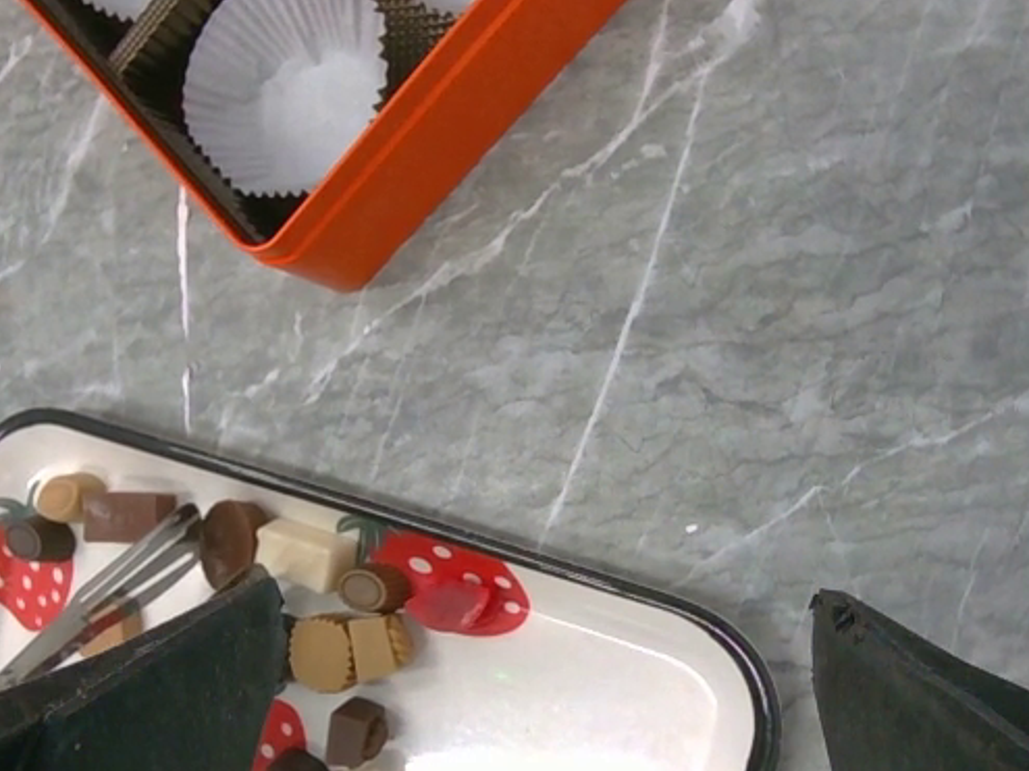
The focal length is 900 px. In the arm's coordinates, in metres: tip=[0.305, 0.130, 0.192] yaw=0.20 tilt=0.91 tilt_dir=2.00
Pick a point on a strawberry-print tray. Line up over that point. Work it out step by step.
Strawberry-print tray: at (578, 757)
Where the gripper would land: (702, 548)
Error right in the picture ≈ -0.045 m
Error up in the picture ≈ -0.078 m
Picture right, in the arm's axes = (cos(yaw), sin(yaw)) = (cos(0.20), sin(0.20)) = (0.980, 0.199)
Picture up, in the arm's axes = (-sin(yaw), cos(yaw)) = (-0.199, 0.980)
Move = error right × picture right + error up × picture up = -0.045 × (0.980, 0.199) + (-0.078) × (-0.199, 0.980) = (-0.029, -0.085) m
Goal = tip + move = (0.305, 0.130) + (-0.029, -0.085) = (0.276, 0.045) m
Length of the move = √((-0.029)² + (-0.085)²) = 0.090 m
Already lined up (within 0.02 m)? 0.090 ≥ 0.02, so no
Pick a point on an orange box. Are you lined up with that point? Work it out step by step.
Orange box: at (383, 215)
Where the gripper would land: (702, 548)
Error right in the picture ≈ -0.110 m
Error up in the picture ≈ 0.120 m
Picture right, in the arm's axes = (cos(yaw), sin(yaw)) = (cos(0.20), sin(0.20)) = (0.980, 0.199)
Picture up, in the arm's axes = (-sin(yaw), cos(yaw)) = (-0.199, 0.980)
Move = error right × picture right + error up × picture up = -0.110 × (0.980, 0.199) + 0.120 × (-0.199, 0.980) = (-0.132, 0.096) m
Goal = tip + move = (0.305, 0.130) + (-0.132, 0.096) = (0.173, 0.226) m
Length of the move = √((-0.132)² + 0.096²) = 0.163 m
Lined up (within 0.02 m)? 0.163 ≥ 0.02, so no
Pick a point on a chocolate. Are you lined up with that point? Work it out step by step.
Chocolate: at (125, 516)
Where the gripper would land: (702, 548)
Error right in the picture ≈ -0.230 m
Error up in the picture ≈ 0.011 m
Picture right, in the arm's axes = (cos(yaw), sin(yaw)) = (cos(0.20), sin(0.20)) = (0.980, 0.199)
Picture up, in the arm's axes = (-sin(yaw), cos(yaw)) = (-0.199, 0.980)
Move = error right × picture right + error up × picture up = -0.230 × (0.980, 0.199) + 0.011 × (-0.199, 0.980) = (-0.228, -0.035) m
Goal = tip + move = (0.305, 0.130) + (-0.228, -0.035) = (0.077, 0.095) m
Length of the move = √((-0.228)² + (-0.035)²) = 0.231 m
Lined up (within 0.02 m)? 0.231 ≥ 0.02, so no
